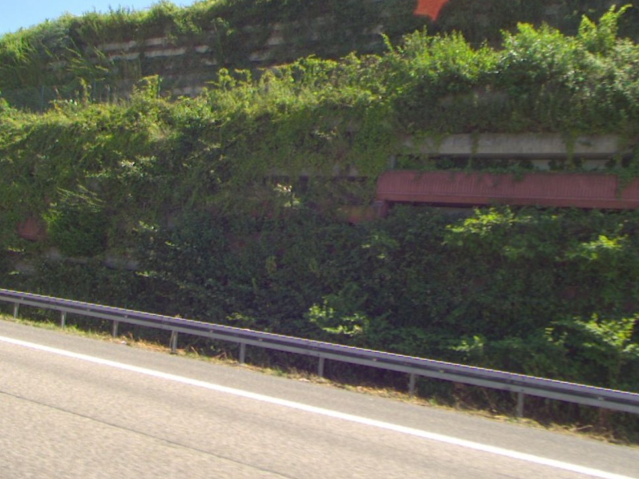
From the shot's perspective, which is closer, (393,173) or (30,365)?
(30,365)

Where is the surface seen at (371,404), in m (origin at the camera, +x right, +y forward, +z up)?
(0.87, 10.98, -2.69)

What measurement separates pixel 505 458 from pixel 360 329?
6.77m

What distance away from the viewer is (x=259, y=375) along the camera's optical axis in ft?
42.5

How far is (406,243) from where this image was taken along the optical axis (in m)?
16.2

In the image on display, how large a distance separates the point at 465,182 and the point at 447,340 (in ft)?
12.7

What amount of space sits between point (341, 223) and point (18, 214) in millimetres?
12835

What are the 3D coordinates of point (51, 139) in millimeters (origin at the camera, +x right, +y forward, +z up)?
(-9913, 23663, 3557)

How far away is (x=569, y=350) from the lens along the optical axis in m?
14.1

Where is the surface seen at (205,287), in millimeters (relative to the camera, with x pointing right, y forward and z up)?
(-3222, 18188, -1306)

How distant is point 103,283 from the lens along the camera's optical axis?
65.4 feet

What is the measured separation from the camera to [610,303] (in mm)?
13964

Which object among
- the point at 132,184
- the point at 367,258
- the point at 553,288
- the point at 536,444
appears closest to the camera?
the point at 536,444

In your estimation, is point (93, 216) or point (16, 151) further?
point (16, 151)

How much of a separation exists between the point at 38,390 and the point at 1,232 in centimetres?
1749

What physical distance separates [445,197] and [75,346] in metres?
9.45

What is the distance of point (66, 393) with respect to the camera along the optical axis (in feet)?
26.0

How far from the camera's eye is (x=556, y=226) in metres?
14.7

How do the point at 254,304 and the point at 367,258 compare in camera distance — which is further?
the point at 254,304

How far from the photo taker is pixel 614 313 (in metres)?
13.9

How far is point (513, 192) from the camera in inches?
627

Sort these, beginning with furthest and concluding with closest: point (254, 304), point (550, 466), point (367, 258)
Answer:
point (254, 304) → point (367, 258) → point (550, 466)

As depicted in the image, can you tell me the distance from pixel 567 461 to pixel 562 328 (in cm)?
664
